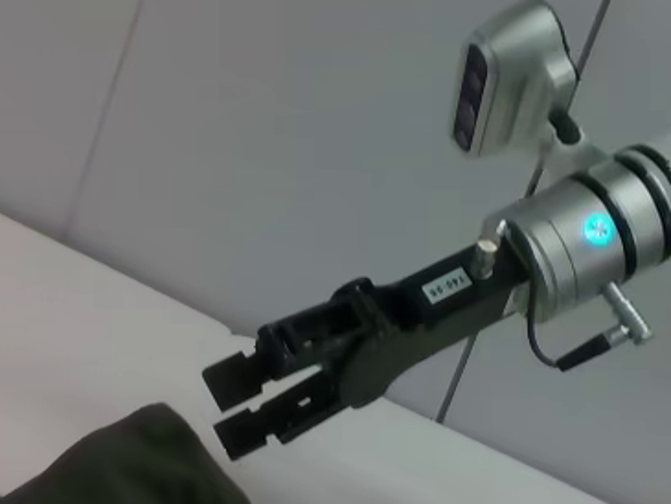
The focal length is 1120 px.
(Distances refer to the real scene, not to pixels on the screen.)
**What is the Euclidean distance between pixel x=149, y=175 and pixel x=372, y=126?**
I get 20.7 centimetres.

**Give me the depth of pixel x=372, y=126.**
It's roughly 89.8 centimetres from the lens.

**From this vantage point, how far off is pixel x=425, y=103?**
Its depth is about 88.0 centimetres.

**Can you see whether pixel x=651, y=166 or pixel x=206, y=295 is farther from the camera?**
Pixel x=206, y=295 sits farther back.

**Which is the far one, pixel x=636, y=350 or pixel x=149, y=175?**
The farther one is pixel x=149, y=175.

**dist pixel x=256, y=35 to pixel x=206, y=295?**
~22.1 centimetres

